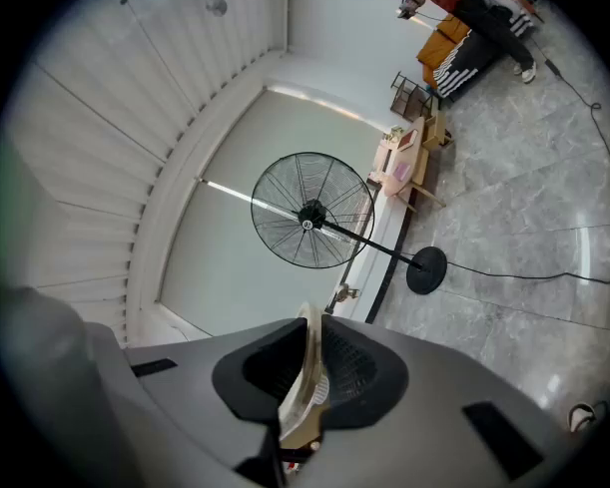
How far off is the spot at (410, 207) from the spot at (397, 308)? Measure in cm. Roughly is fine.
That's roughly 116cm.
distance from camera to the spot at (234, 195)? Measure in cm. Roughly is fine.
It's 187cm away.
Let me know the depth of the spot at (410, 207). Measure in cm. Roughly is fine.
Roughly 153cm from the viewpoint.
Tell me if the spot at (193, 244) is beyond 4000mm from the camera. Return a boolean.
false
